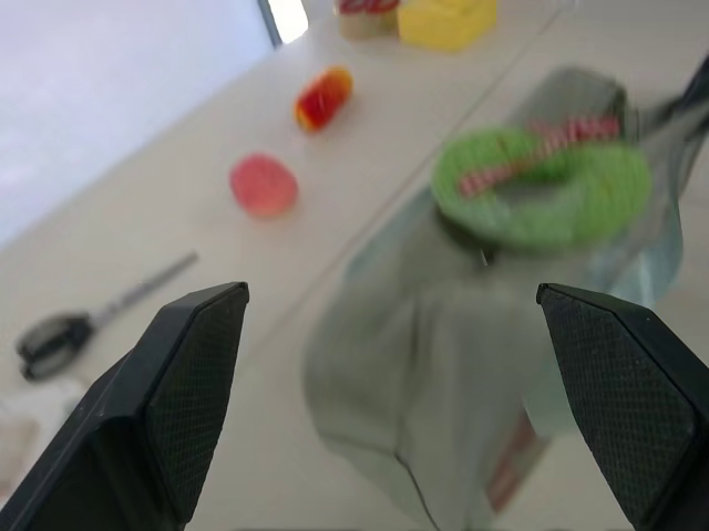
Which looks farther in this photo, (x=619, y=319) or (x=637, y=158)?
(x=637, y=158)

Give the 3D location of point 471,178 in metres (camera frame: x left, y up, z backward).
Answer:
(-0.051, 0.040, -0.193)

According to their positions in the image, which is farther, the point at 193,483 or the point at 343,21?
the point at 343,21

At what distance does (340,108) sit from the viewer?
0.548 meters

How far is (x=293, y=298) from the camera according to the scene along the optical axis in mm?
370

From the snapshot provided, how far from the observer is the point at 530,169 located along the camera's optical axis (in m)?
0.192

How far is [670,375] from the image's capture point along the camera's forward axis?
62 millimetres

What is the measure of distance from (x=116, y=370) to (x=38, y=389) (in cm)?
35.4

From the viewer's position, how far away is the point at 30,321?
418 millimetres

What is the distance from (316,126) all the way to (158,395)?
48.2cm

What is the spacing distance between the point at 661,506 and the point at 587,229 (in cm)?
12.2

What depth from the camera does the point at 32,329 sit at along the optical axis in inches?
16.17

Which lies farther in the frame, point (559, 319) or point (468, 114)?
point (468, 114)

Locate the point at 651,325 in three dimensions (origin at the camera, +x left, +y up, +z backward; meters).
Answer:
(-0.051, -0.010, -0.074)

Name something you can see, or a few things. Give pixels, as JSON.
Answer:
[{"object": "fuzzy lime-green plush keychain", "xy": [538, 185]}]

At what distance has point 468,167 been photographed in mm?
198

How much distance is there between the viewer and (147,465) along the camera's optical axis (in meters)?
0.061
